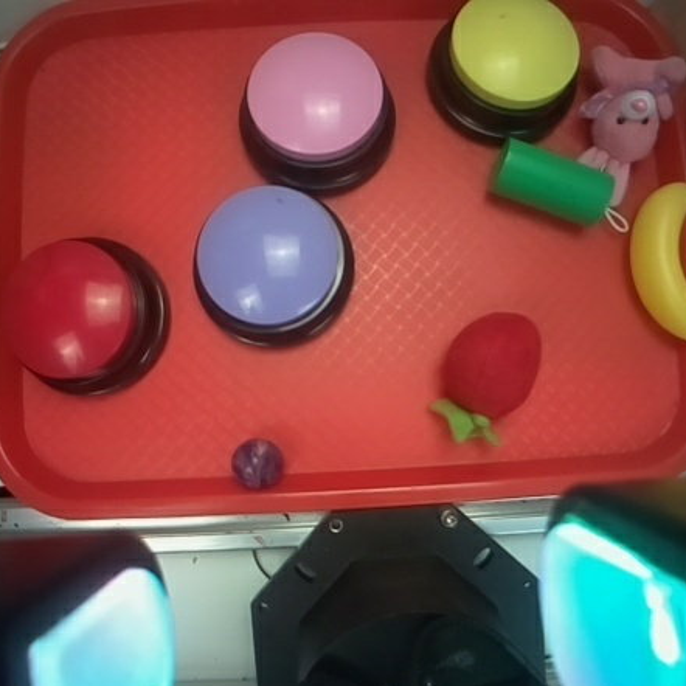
Operator: Is the purple button too wide to fit in a gripper that opens to 3 cm? (yes/no)
Robot: Yes
Operator: Answer right or left: where is the red tray at pixel x=402, y=235 relative to the purple button in the photo?
Robot: Right
